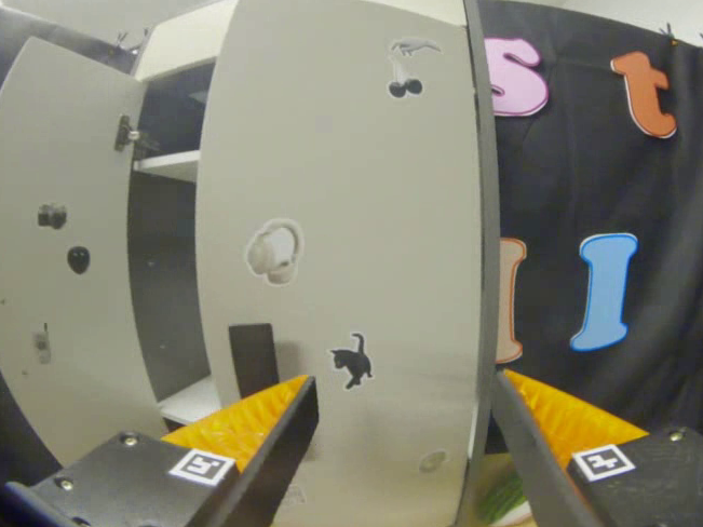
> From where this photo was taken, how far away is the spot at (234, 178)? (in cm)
About 25.0 centimeters.
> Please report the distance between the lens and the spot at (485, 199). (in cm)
Somewhere near 31.2 centimeters.
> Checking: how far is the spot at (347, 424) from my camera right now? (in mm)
Roughly 309 millimeters from the viewpoint.
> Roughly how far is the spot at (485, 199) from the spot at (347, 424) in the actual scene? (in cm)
Estimated: 28.8 centimeters.
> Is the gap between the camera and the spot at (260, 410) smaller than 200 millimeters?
yep
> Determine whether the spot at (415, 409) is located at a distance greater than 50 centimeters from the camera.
nope
